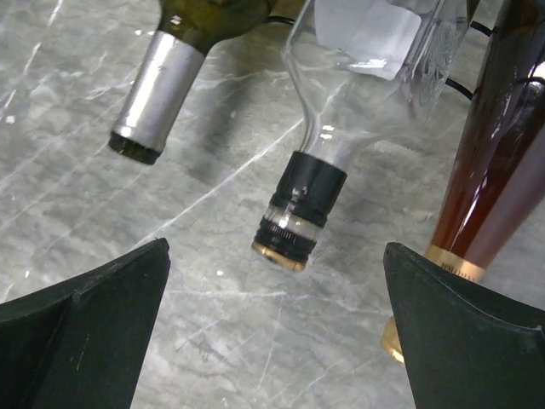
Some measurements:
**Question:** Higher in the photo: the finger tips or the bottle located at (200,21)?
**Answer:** the bottle located at (200,21)

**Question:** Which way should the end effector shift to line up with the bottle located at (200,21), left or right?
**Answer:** left

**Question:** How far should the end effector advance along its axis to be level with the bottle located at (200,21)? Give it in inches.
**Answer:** 4.5 in

